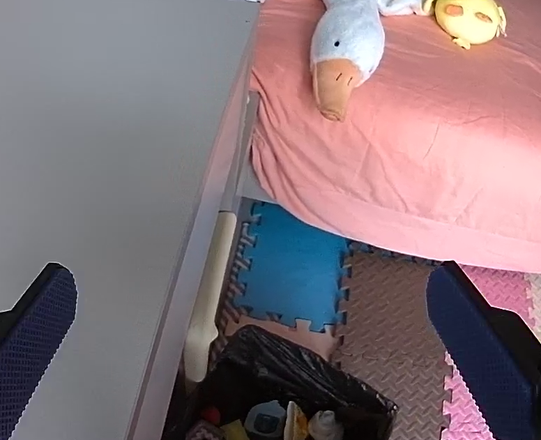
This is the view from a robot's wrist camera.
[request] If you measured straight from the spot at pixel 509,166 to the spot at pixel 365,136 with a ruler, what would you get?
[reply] Roughly 33.3 centimeters.
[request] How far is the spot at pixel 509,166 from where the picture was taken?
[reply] Roughly 81.6 centimeters.
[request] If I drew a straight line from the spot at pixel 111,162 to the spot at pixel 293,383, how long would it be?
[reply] Roughly 64.8 centimeters.
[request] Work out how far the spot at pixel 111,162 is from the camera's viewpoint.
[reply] Roughly 23.2 centimeters.
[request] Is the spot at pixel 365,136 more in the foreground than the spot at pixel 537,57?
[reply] Yes.
